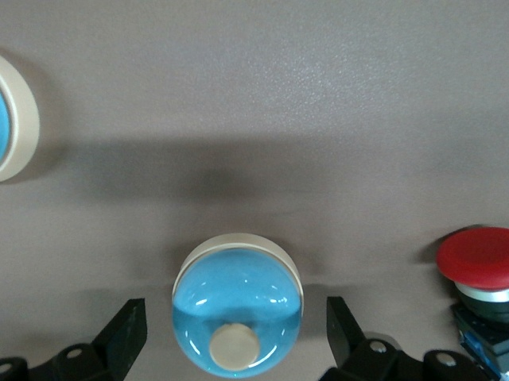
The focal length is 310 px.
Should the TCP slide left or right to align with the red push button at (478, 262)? Pretty sure it's right.
